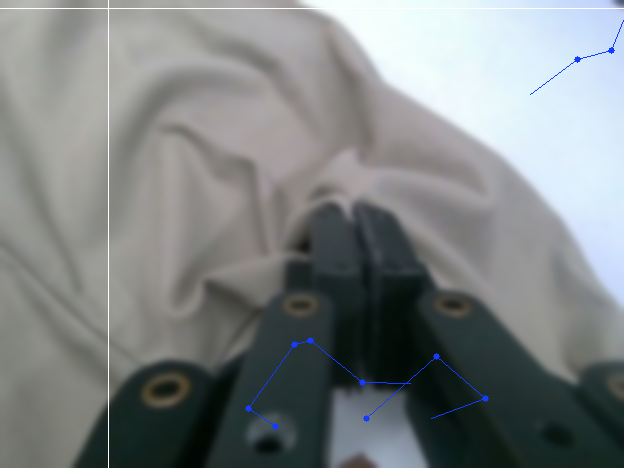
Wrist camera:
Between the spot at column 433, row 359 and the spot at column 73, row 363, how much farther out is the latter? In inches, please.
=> 1.4 inches.
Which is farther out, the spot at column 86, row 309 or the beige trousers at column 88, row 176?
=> The beige trousers at column 88, row 176.
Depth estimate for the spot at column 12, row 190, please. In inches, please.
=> 4.9 inches.
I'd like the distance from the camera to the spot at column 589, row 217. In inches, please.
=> 7.2 inches.
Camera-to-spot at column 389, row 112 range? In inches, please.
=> 6.6 inches.
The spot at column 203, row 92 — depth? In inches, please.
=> 6.8 inches.
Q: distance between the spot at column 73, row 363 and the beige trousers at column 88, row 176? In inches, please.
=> 2.6 inches.
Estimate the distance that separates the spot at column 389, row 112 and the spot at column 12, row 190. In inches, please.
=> 5.2 inches.
